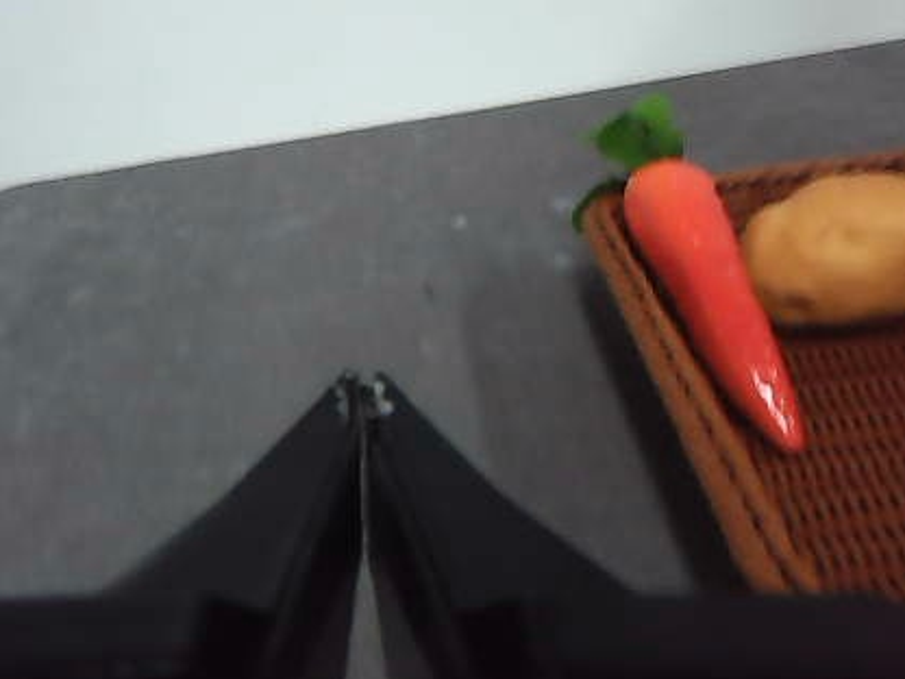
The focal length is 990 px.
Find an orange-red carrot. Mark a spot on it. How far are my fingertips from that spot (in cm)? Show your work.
Where the fingertips would meet: pixel (362, 407), depth ≈ 13.3 cm
Orange-red carrot: pixel (710, 294), depth ≈ 39.1 cm
Ahead = object depth - fingertip depth = 39.1 - 13.3 = 25.8 cm
Right of the fingertips ≈ 13.7 cm
Down from the fingertips ≈ 0.7 cm
Total distance = √(ahead² + right² + down²) = √(25.8² + 13.7² + 0.7²) = 29.2 cm
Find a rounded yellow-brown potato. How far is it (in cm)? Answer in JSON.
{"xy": [856, 244], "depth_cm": 39.5}
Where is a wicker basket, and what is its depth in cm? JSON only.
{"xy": [869, 492], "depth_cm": 34.1}
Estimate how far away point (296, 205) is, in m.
0.651
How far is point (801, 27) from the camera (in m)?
0.755
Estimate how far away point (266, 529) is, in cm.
8.8
